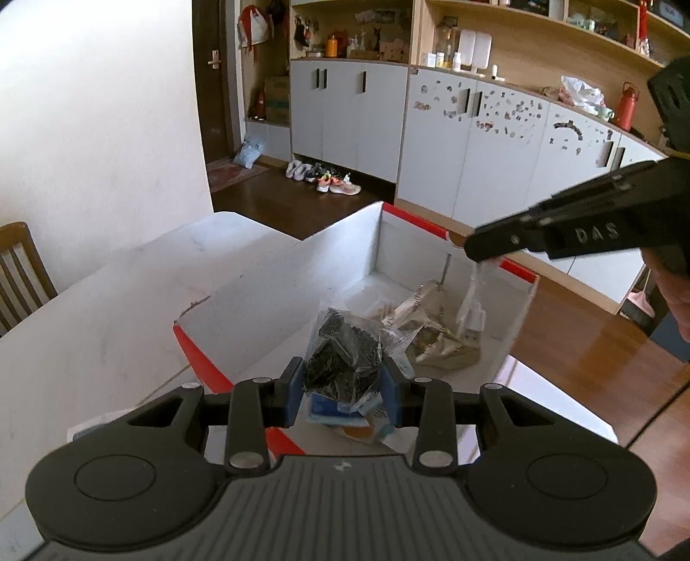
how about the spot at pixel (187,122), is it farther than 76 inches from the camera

No.

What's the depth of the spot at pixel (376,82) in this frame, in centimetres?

I'd estimate 169.9 centimetres.

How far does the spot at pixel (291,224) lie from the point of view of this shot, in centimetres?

Depth: 193.7 centimetres.

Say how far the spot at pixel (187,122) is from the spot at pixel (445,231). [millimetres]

About 1097 millimetres, straight-line.

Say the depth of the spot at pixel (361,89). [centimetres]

Roughly 178.7 centimetres from the viewpoint.

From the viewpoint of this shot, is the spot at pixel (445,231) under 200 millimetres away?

No.

